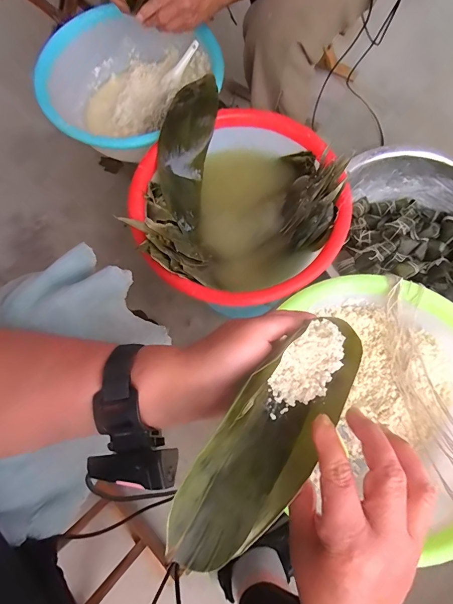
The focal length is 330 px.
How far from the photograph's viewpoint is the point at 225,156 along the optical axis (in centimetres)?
62.4

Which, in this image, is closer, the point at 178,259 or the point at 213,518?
the point at 213,518

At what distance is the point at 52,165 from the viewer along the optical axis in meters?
1.025

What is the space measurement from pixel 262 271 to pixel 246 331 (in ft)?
1.087

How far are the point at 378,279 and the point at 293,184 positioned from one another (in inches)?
9.27

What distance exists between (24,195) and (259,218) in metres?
0.789

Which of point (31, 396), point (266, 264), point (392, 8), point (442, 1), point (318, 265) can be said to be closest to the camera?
point (31, 396)

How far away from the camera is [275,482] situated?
0.822ft

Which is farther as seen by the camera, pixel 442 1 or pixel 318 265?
pixel 442 1

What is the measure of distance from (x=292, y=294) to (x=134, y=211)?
11.49 inches

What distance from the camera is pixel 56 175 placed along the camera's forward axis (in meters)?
1.024

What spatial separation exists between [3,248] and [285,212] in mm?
855

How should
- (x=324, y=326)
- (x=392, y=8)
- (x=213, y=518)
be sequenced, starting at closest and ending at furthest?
(x=213, y=518) → (x=324, y=326) → (x=392, y=8)

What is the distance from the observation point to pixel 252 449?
0.857 feet

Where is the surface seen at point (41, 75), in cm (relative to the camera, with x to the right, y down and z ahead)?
(-38.2, -46.8, 68.8)

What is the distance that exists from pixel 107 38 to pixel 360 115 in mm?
708

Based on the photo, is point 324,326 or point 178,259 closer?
point 324,326

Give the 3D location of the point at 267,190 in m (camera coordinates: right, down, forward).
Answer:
(0.076, -0.208, 0.620)

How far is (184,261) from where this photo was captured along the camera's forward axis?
55.7 centimetres

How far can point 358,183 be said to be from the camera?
84.8cm

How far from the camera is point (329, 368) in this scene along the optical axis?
0.298 m

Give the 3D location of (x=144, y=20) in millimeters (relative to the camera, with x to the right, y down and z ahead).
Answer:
(-147, -506, 598)

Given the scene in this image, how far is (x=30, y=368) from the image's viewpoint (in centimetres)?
26.4
